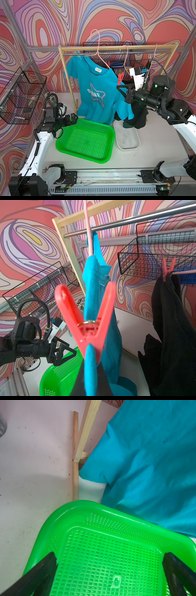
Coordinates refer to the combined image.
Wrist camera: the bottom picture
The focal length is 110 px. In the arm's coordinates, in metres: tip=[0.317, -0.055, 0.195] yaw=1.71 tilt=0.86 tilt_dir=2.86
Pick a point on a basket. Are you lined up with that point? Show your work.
Basket: at (80, 505)
Going straight down, the gripper lands at: (75, 542)
Gap right in the picture ≈ -0.012 m (measured in the arm's xy plane; from this camera angle, the point appears right of the landing spot)
Gap up in the picture ≈ 0.060 m
Picture right, in the arm's axes = (cos(yaw), sin(yaw)) = (cos(1.71), sin(1.71)) = (-0.139, 0.990)
Picture up, in the arm's axes = (-sin(yaw), cos(yaw)) = (-0.990, -0.139)
Move = gap right × picture right + gap up × picture up = -0.012 × (-0.139, 0.990) + 0.060 × (-0.990, -0.139) = (-0.058, -0.020) m
Target = tip + move = (0.317, -0.055) + (-0.058, -0.020) = (0.259, -0.075) m
Distance to move = √((-0.058)² + (-0.020)²) = 0.061 m
Lined up (within 0.02 m)? 0.061 ≥ 0.02, so no
